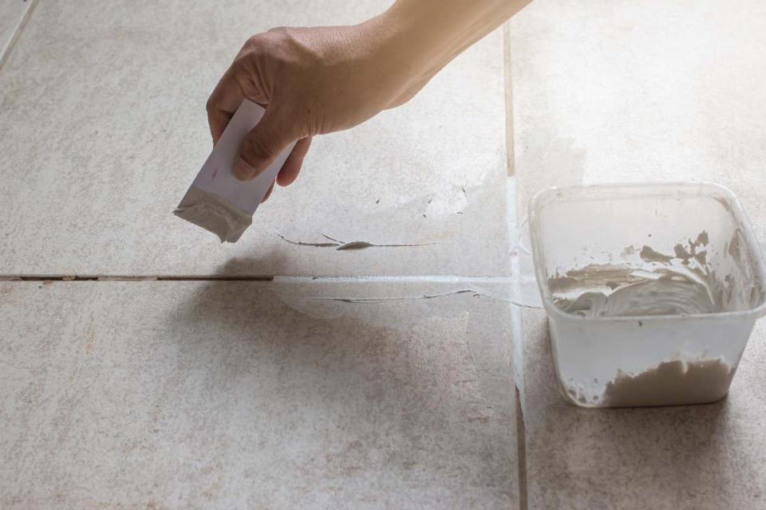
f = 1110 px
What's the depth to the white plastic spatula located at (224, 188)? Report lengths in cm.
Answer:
69.4 cm
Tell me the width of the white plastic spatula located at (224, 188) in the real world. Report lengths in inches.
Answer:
1.7 in
